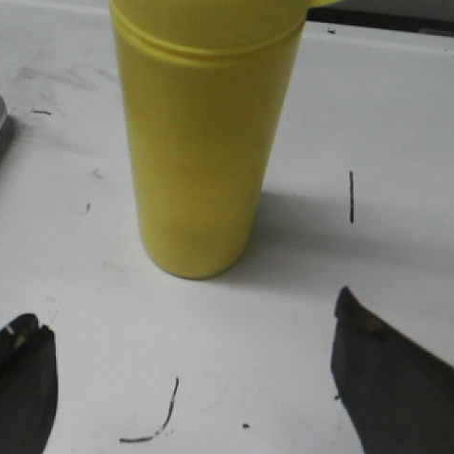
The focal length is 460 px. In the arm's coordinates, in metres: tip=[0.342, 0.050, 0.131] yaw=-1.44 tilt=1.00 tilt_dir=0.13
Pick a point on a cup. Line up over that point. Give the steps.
Cup: pixel (206, 65)
Where the gripper would land: (193, 442)
Error right in the picture ≈ 0.006 m
Error up in the picture ≈ 0.073 m
Picture right, in the arm's axes = (cos(yaw), sin(yaw)) = (cos(-1.44), sin(-1.44)) = (0.130, -0.991)
Picture up, in the arm's axes = (-sin(yaw), cos(yaw)) = (0.991, 0.130)
Move = error right * picture right + error up * picture up = 0.006 * (0.130, -0.991) + 0.073 * (0.991, 0.130) = (0.073, 0.004) m
Goal = tip + move = (0.342, 0.050) + (0.073, 0.004) = (0.415, 0.054) m
Length of the move = sqrt(0.073^2 + 0.004^2) = 0.073 m
Lined up to begin with (within 0.02 m)? 0.073 >= 0.02, so no
